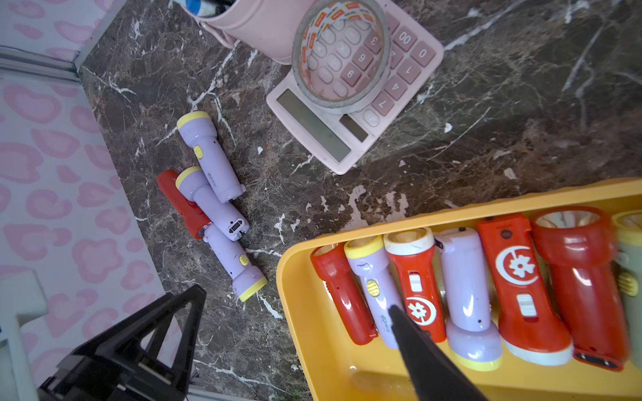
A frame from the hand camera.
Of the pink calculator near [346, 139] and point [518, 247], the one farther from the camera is the pink calculator near [346, 139].
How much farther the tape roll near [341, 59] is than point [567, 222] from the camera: 5 cm.
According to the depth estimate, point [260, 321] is 37 cm from the camera.
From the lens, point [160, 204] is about 44 cm away.
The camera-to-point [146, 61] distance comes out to 39 cm.
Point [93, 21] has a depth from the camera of 43 cm.
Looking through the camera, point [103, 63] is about 43 cm away.
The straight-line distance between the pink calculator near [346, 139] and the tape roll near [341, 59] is 8 cm.
